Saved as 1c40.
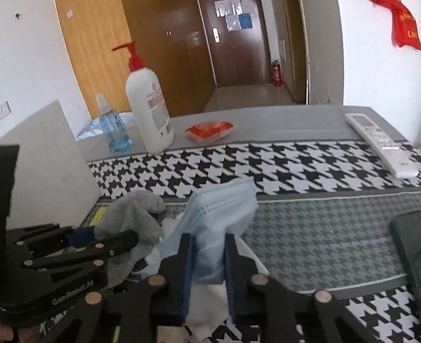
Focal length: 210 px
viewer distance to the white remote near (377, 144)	23.6 centimetres
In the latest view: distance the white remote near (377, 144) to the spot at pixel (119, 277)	36.5 centimetres
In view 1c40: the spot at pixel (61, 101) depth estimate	119.2 centimetres
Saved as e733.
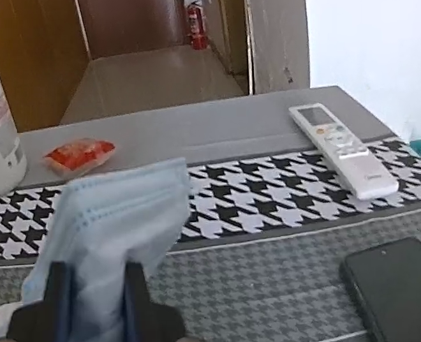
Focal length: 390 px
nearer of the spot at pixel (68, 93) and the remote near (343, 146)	the remote near (343, 146)
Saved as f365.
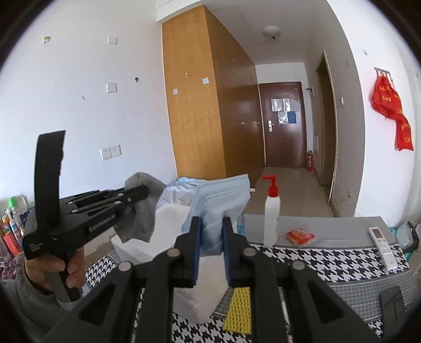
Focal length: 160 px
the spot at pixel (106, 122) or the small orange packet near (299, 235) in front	the small orange packet near (299, 235)
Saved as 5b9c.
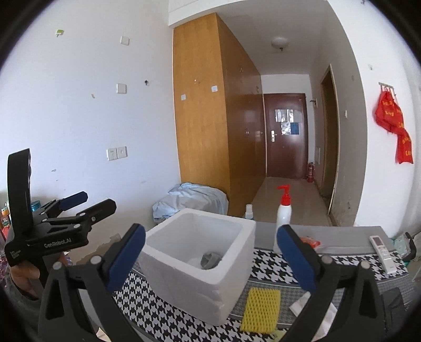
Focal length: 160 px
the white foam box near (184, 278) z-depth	19.2 centimetres
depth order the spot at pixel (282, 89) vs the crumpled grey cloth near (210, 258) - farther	the spot at pixel (282, 89)
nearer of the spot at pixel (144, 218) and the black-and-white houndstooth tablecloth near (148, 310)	the black-and-white houndstooth tablecloth near (148, 310)
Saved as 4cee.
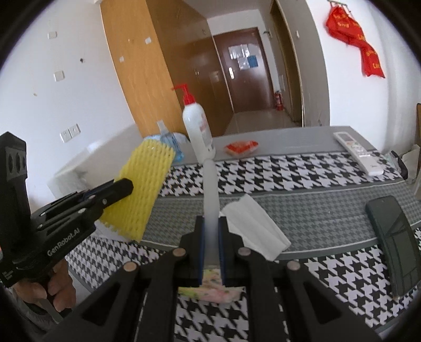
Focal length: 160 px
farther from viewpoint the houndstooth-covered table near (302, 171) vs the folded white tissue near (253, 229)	the houndstooth-covered table
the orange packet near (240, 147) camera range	37.1 centimetres
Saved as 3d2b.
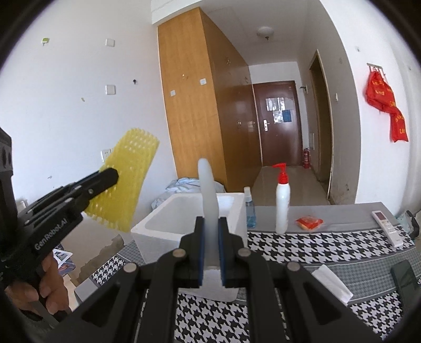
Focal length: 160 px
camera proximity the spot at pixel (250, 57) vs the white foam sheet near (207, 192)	the white foam sheet near (207, 192)
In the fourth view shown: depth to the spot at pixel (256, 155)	265.6 centimetres
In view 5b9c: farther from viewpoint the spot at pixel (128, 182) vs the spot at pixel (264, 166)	the spot at pixel (264, 166)
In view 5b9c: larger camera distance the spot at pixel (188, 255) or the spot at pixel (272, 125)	the spot at pixel (272, 125)
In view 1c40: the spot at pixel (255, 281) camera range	7.4 centimetres
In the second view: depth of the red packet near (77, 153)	41.5 centimetres
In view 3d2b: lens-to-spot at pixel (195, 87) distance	138.7 centimetres
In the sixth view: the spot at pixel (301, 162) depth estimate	342.0 centimetres
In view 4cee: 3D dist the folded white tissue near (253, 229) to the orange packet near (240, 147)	22.2 centimetres
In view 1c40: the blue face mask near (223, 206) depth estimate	11.9 centimetres
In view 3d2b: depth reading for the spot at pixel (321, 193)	202.0 centimetres
